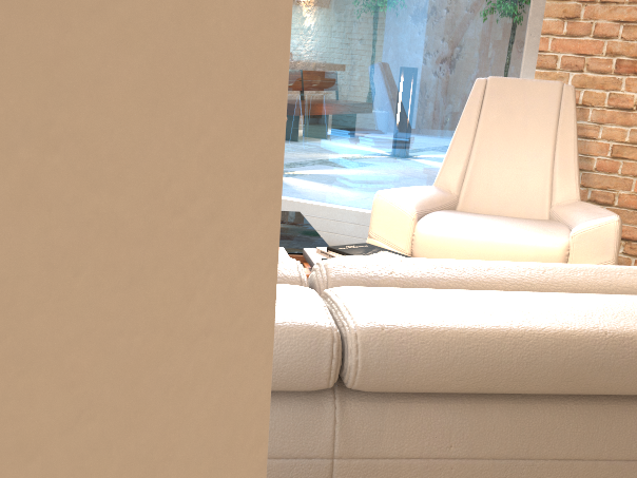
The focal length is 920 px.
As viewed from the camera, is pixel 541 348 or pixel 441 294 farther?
pixel 441 294

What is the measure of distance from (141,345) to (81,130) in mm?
139

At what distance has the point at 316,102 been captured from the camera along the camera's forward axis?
18.0 ft

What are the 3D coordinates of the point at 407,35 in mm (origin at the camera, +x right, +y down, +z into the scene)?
(465, -1035, 5170)

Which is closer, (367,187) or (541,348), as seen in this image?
(541,348)

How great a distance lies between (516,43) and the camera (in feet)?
16.0

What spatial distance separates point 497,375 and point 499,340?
0.04 meters

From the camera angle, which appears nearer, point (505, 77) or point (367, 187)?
point (505, 77)

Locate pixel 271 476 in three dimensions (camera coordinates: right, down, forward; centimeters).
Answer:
(-6, 30, 115)

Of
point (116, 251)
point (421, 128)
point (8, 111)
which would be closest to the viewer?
point (8, 111)

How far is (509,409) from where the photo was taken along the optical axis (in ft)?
3.96

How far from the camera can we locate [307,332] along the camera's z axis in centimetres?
112

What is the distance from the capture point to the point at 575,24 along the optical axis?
463 centimetres

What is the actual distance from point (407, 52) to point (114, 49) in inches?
188

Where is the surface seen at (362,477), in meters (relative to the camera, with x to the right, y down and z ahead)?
(0.06, 0.31, 1.17)

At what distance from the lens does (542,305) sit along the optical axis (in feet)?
4.16

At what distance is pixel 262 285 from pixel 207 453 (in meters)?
0.13

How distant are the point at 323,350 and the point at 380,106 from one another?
4.27 metres

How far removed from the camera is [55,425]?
0.52 m

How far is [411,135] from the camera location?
5.22 metres

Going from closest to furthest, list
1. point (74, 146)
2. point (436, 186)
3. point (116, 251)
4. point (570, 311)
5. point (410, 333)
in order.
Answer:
1. point (74, 146)
2. point (116, 251)
3. point (410, 333)
4. point (570, 311)
5. point (436, 186)

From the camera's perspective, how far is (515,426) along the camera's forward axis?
120cm

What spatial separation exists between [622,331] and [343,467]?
1.33 ft
